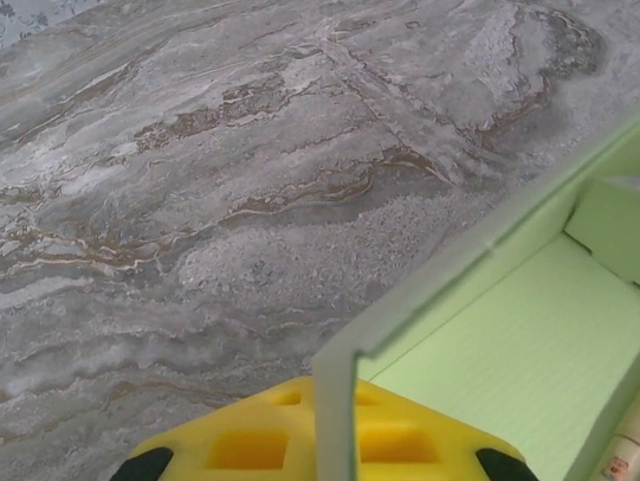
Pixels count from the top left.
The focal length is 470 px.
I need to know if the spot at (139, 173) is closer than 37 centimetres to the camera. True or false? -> True
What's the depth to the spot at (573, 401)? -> 18.1 centimetres, roughly.
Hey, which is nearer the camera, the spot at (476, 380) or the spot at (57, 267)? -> It looks like the spot at (476, 380) is nearer.
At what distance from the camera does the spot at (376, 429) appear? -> Approximately 7.1 centimetres.
